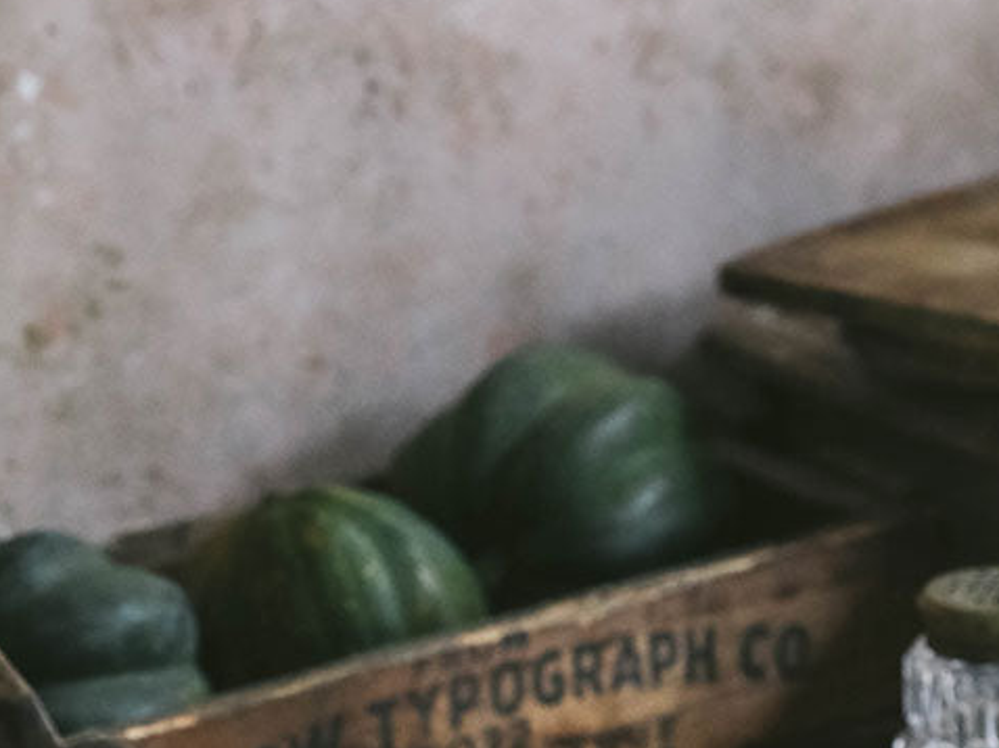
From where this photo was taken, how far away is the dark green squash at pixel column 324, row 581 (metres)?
1.454 m

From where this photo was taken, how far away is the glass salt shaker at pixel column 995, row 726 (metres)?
1.382 m

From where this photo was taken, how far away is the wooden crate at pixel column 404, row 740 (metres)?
1.430 m

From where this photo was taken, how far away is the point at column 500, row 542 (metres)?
1.534 m

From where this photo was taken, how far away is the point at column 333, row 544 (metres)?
1.458 m

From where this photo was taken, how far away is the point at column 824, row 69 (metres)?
1.714 m

